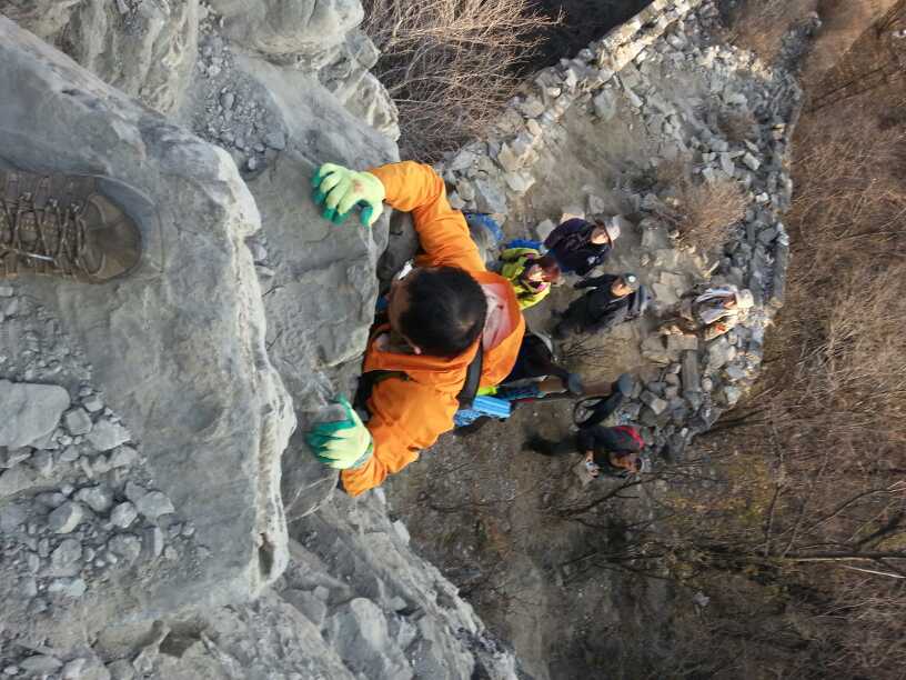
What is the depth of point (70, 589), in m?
2.08
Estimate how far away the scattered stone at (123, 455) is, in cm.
221.7
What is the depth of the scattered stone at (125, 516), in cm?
216.2
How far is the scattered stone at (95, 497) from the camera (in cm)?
214.5
